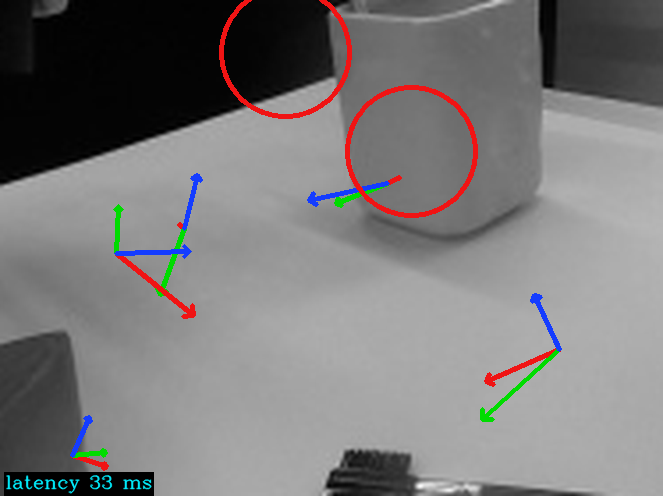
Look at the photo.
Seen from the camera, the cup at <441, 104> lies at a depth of 13.8 in.
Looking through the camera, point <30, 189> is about 22.3 in away.
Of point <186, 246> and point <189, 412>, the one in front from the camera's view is point <189, 412>.
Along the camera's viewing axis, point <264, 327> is 13.5 in out.
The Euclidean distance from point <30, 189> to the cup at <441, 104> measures 13.4 in.
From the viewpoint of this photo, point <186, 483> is 10.2 in away.
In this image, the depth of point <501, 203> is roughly 15.2 in.
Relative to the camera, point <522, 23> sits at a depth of 14.2 in.
